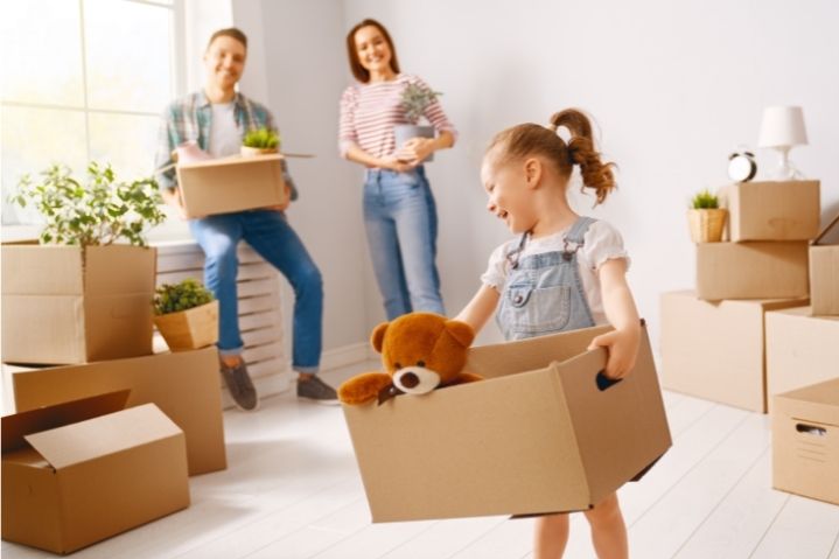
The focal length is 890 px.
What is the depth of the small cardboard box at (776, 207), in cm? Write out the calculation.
Opposite edges: (719, 195), (820, 192)
True span ≈ 34.8 cm
Span in pixels = sqrt((820 - 719)^2 + (195 - 192)^2) = 101 px
Distance from the camera = focal length * true span / span in pixels = 890 * 34.8 / 101 = 306.7 cm
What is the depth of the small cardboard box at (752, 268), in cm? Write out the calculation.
Opposite edges: (695, 272), (808, 270)
True span ≈ 40.1 cm
Span in pixels = sqrt((808 - 695)^2 + (272 - 270)^2) = 113 px
Distance from the camera = focal length * true span / span in pixels = 890 * 40.1 / 113 = 315.8 cm
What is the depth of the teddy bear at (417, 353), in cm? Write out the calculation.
Opposite edges: (337, 388), (467, 363)
True span ≈ 18.9 cm
Span in pixels = sqrt((467 - 337)^2 + (388 - 363)^2) = 132 px
Distance from the camera = focal length * true span / span in pixels = 890 * 18.9 / 132 = 127.4 cm
